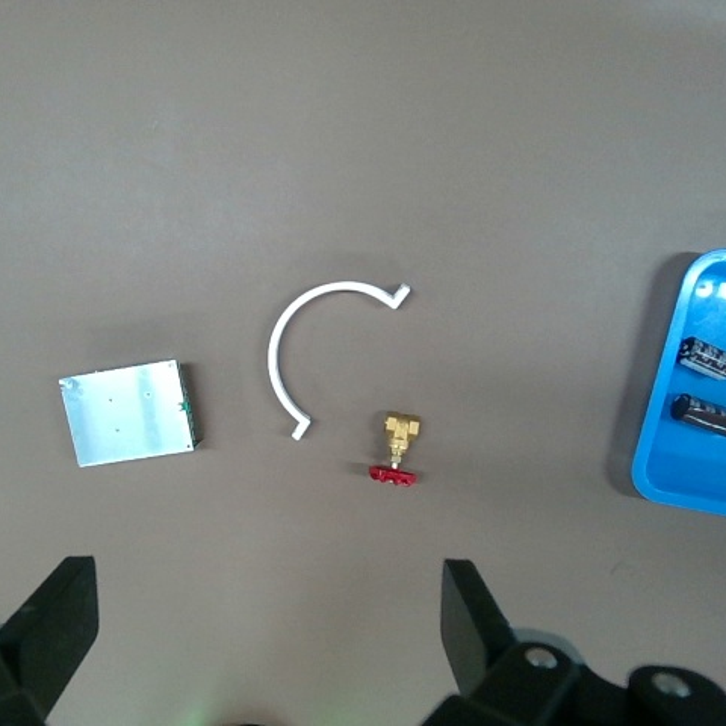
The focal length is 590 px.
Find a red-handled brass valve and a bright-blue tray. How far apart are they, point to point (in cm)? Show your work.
Red-handled brass valve: pixel (395, 451), depth ~ 61.5 cm
Bright-blue tray: pixel (687, 475), depth ~ 62.5 cm
Gap across the image ~ 31.7 cm
Depth gap = 62.5 - 61.5 = 1.0 cm
Total distance = sqrt(gap across the image**2 + depth gap**2) = sqrt(31.7**2 + 1.0**2) = 31.7 cm
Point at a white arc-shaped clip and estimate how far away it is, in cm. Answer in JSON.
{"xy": [274, 347], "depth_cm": 62.2}
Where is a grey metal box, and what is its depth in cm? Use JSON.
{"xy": [132, 410], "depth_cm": 61.7}
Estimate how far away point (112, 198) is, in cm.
62.2
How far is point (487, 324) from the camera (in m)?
0.62
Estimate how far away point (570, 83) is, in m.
0.58
